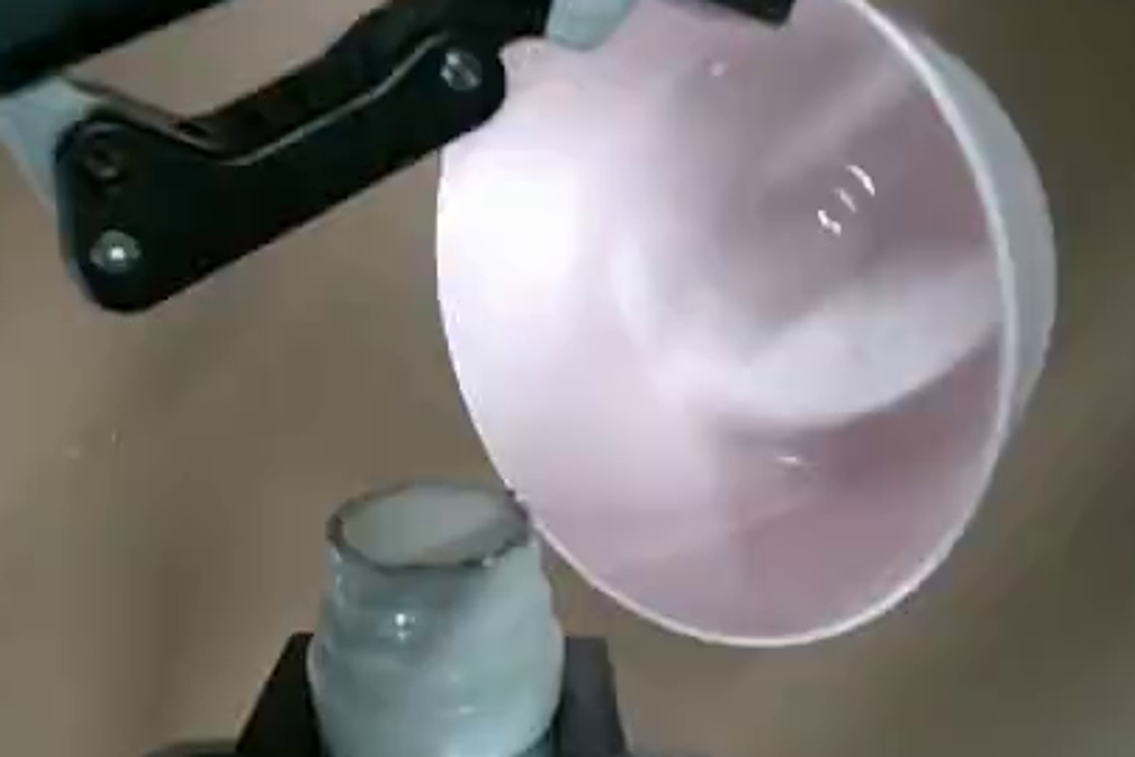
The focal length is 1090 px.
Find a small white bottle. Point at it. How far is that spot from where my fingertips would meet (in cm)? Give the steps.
Where the fingertips would meet: pixel (451, 690), depth ≈ 15.6 cm
Small white bottle: pixel (435, 730), depth ≈ 12.1 cm
Ahead = object depth − fingertip depth = 12.1 − 15.6 = -3.5 cm
Right of the fingertips ≈ 0.0 cm
Down from the fingertips ≈ -0.7 cm
Distance = √(ahead² + right² + down²) = √((-3.5)² + 0.0² + (-0.7)²) = 3.6 cm
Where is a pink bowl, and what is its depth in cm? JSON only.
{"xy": [741, 309], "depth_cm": 22.6}
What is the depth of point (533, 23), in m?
0.145
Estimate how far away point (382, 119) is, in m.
0.138
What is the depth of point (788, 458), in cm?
22.0
